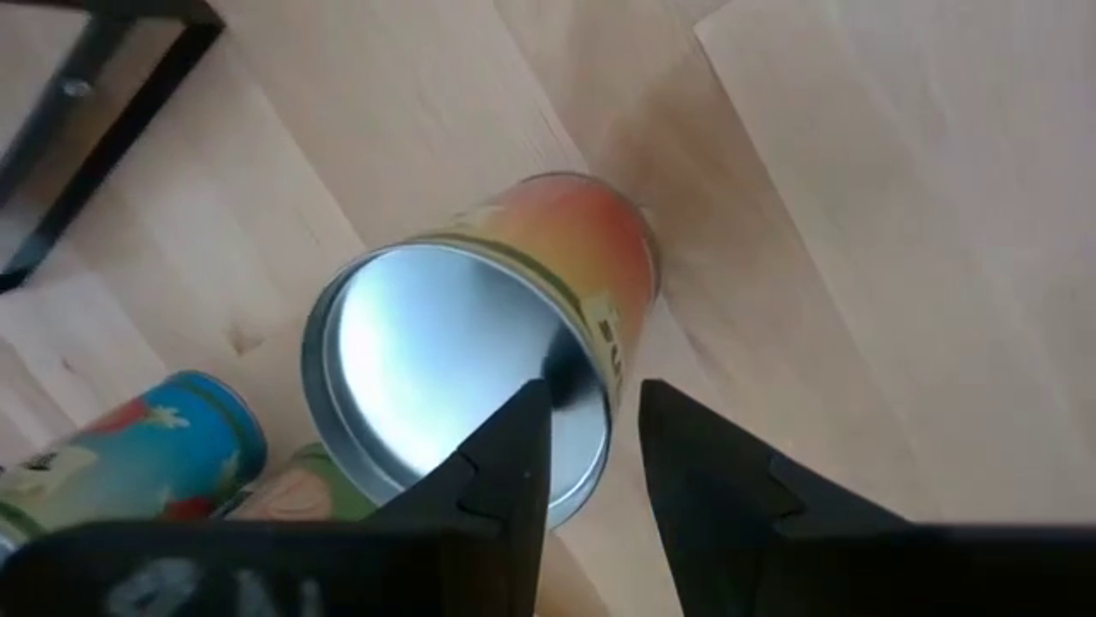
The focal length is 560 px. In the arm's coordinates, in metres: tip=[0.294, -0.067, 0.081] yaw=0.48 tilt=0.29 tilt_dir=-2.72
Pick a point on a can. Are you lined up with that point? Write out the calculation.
Can: pixel (497, 302)
Spot straight below the gripper: (602, 401)
Gap right in the picture ≈ -0.021 m
Gap up in the picture ≈ 0.018 m
Picture right, in the arm's axes = (cos(yaw), sin(yaw)) = (cos(0.48), sin(0.48)) = (0.887, 0.462)
Picture up, in the arm's axes = (-sin(yaw), cos(yaw)) = (-0.462, 0.887)
Move = gap right × picture right + gap up × picture up = -0.021 × (0.887, 0.462) + 0.018 × (-0.462, 0.887) = (-0.027, 0.006) m
New position = tip + move = (0.294, -0.067) + (-0.027, 0.006) = (0.267, -0.061) m
Distance to move = √((-0.027)² + 0.006²) = 0.028 m
Lined up (within 0.02 m)? 0.028 ≥ 0.02, so no
